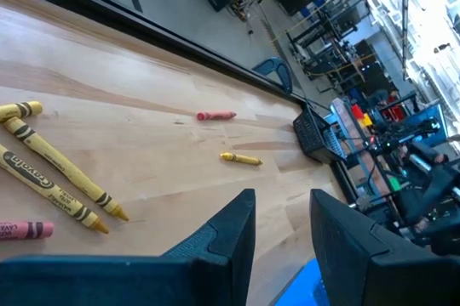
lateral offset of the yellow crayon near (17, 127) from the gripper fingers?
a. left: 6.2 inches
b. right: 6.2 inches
a.
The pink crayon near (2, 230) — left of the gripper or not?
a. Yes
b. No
a.
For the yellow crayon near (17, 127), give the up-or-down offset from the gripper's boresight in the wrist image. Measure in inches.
Up: 0.6 inches
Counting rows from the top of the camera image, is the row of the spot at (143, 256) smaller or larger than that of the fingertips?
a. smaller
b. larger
b.
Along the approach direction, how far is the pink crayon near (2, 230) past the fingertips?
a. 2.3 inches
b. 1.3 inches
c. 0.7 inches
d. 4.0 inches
c.
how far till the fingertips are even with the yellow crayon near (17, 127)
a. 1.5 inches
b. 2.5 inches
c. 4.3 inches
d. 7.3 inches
b.
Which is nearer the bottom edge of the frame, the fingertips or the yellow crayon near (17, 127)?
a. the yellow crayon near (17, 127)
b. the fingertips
b.
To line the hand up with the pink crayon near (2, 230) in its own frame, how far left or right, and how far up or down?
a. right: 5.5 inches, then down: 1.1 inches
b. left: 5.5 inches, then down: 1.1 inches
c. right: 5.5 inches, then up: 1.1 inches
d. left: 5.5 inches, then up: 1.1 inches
b.
